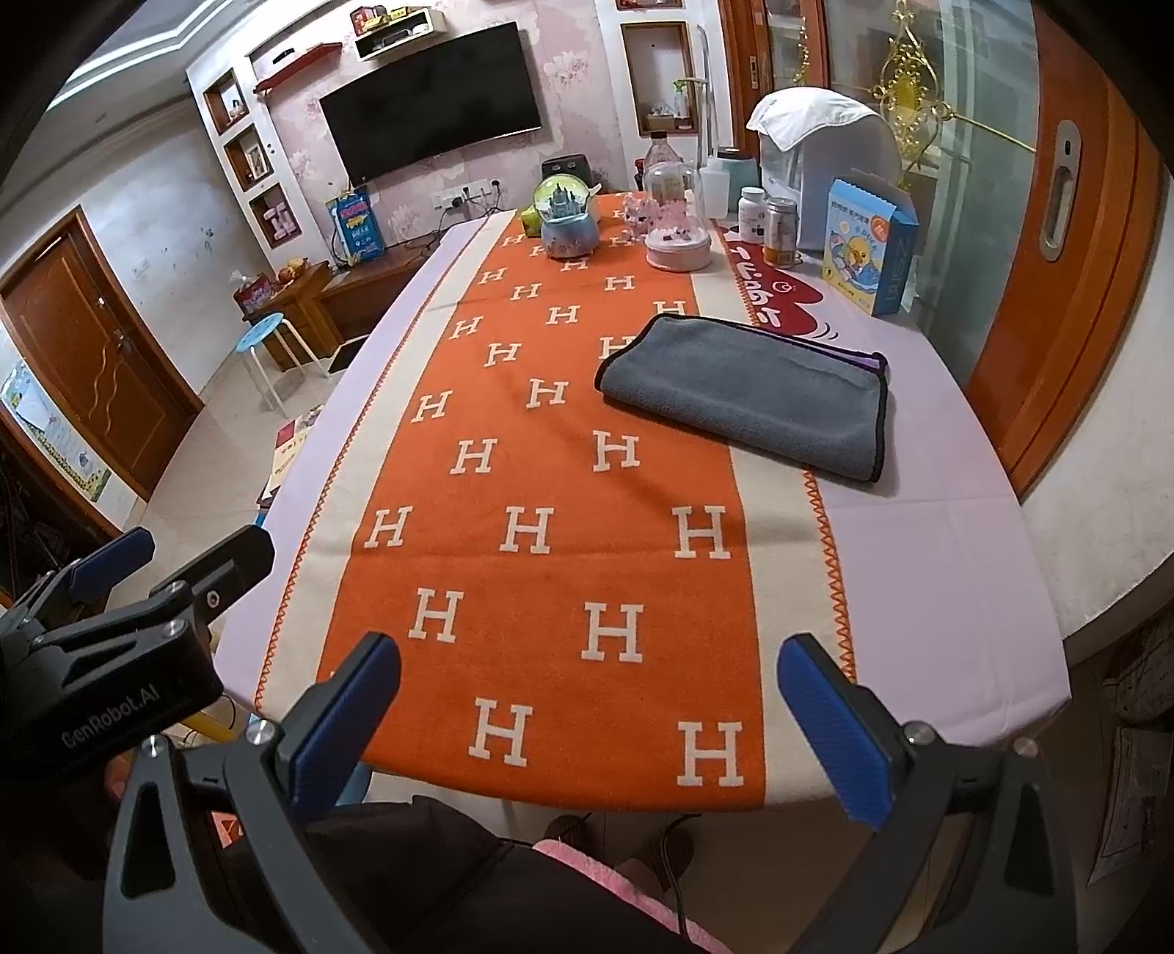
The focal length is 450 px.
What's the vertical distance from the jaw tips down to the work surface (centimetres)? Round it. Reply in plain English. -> The fingertips are 20 cm off the work surface.
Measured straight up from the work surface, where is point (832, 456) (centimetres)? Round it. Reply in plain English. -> Point (832, 456) is 2 cm above the work surface.
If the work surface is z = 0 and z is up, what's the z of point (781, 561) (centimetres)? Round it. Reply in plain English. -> Measured up from the work surface, point (781, 561) is at 0 cm.
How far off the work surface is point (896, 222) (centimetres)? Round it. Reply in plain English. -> Point (896, 222) is 15 cm above the work surface.
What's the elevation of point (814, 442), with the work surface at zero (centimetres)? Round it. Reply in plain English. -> Relative to the work surface, the height of point (814, 442) is 2 cm.
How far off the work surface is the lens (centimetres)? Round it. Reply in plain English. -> The lens's height over the work surface is 32 cm.
